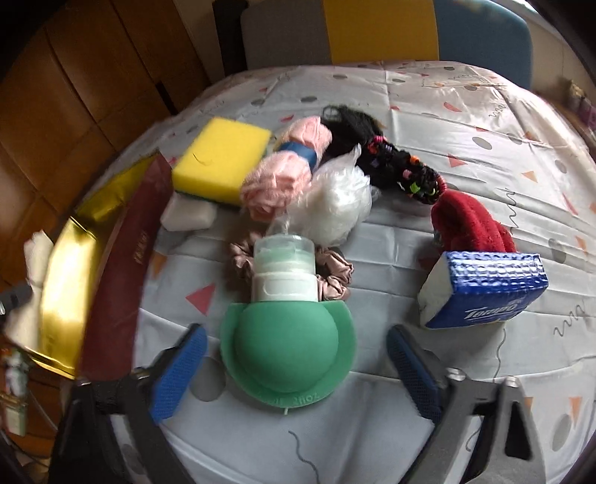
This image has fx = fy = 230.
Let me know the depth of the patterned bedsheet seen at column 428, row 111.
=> 25.8 centimetres
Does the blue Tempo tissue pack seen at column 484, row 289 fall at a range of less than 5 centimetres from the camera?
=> no
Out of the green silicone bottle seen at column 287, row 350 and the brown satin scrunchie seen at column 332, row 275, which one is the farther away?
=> the brown satin scrunchie
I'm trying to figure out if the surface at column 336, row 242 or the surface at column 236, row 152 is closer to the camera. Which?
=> the surface at column 336, row 242
